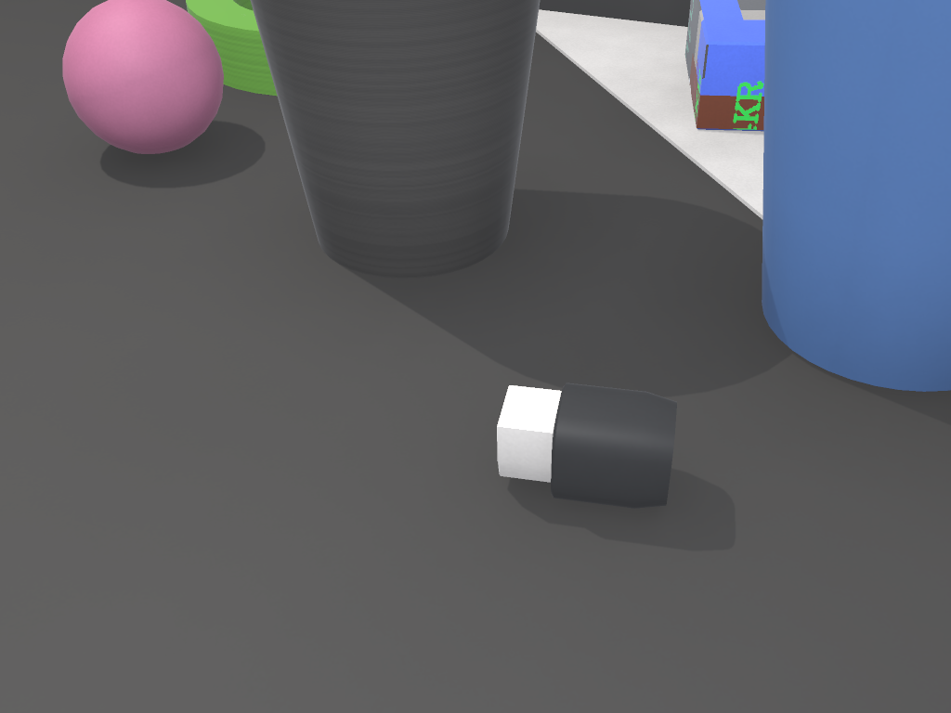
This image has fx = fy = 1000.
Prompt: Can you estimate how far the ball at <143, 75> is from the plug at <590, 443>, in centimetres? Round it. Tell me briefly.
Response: About 19cm, straight-line.

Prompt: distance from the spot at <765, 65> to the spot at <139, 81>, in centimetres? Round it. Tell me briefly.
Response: Roughly 19cm.

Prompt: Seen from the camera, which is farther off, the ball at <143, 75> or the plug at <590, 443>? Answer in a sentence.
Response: It's the ball.

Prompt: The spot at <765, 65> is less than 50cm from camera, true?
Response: yes

